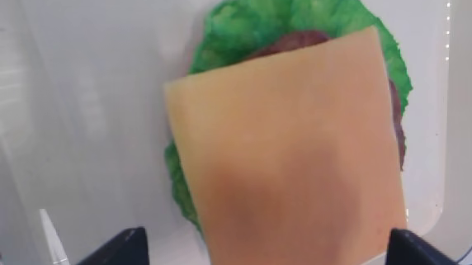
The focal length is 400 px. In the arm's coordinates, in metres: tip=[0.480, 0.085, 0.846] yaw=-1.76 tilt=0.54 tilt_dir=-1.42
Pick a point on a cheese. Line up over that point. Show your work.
Cheese: at (285, 178)
Spot straight below the gripper: (243, 226)
Offset right in the image ≈ 0.015 m
Offset up in the image ≈ 0.014 m
Image right, in the arm's axes = (cos(yaw), sin(yaw)) = (cos(-1.76), sin(-1.76)) = (-0.188, -0.982)
Image up, in the arm's axes = (-sin(yaw), cos(yaw)) = (0.982, -0.188)
Move = offset right × image right + offset up × image up = 0.015 × (-0.188, -0.982) + 0.014 × (0.982, -0.188) = (0.011, -0.017) m
Target = tip + move = (0.480, 0.085) + (0.011, -0.017) = (0.491, 0.068) m
Length of the move = √(0.011² + (-0.017)²) = 0.02025 m
Lined up before moving (within 0.02 m)? 0.02025 ≥ 0.02, so no
